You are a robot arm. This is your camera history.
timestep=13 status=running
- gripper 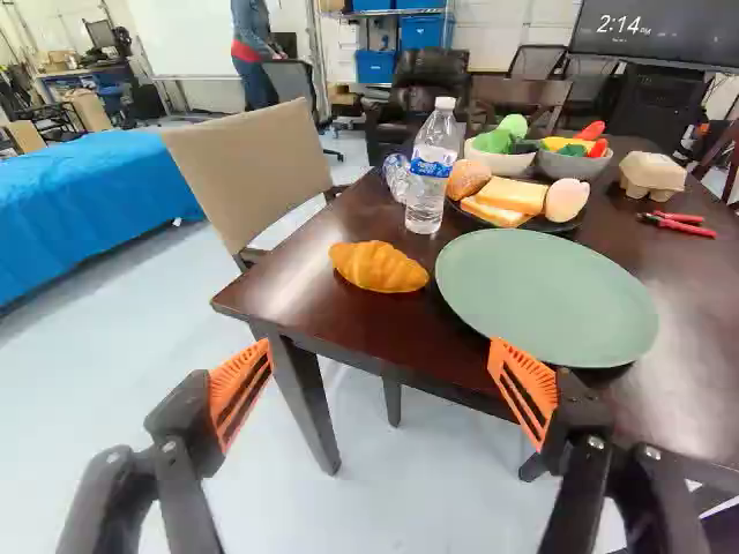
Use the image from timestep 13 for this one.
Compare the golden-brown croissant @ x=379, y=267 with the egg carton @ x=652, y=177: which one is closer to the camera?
golden-brown croissant
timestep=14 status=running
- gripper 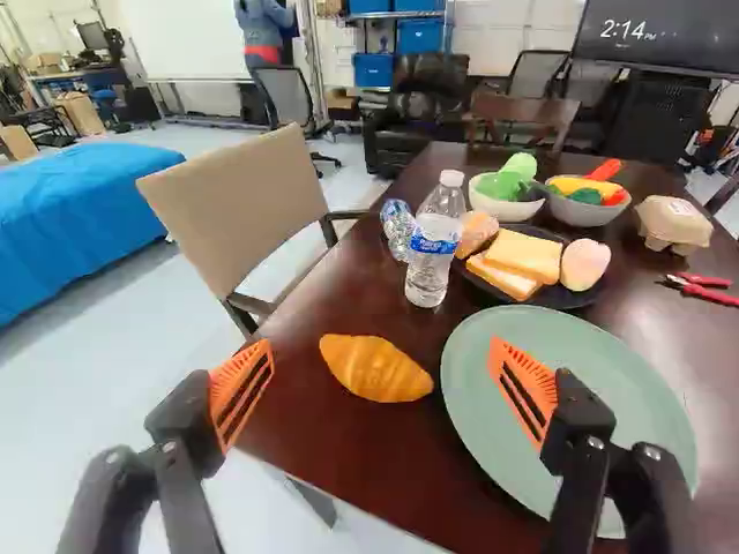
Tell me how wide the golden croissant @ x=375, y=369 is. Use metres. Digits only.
0.070
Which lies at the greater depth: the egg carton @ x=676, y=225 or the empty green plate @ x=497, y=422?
egg carton
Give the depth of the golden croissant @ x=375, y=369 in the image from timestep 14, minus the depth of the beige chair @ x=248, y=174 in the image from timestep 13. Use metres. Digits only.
-0.437
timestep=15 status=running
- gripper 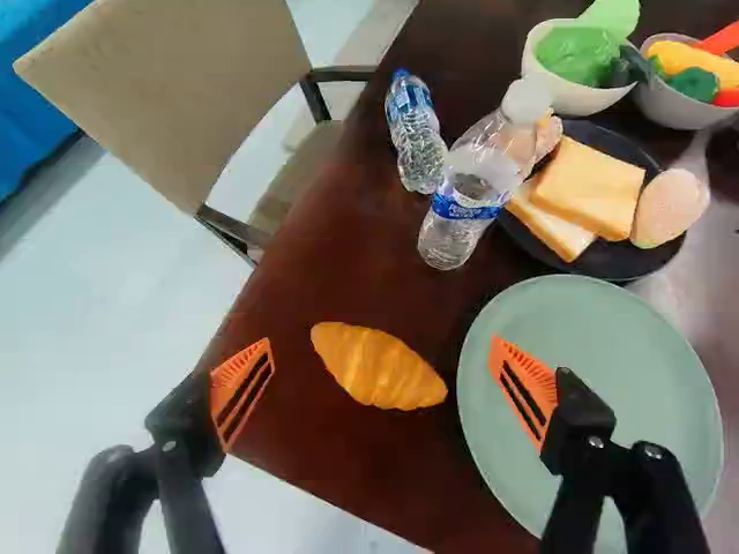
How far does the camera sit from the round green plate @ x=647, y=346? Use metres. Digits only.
0.291
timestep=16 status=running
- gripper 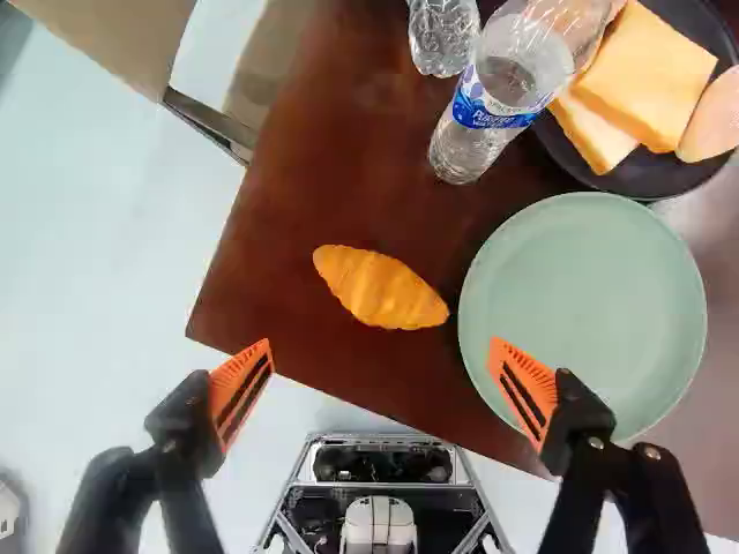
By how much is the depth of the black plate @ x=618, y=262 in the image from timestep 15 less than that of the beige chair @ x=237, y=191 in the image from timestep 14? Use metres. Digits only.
0.358
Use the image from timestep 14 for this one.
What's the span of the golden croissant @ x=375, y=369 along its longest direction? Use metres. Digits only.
0.132
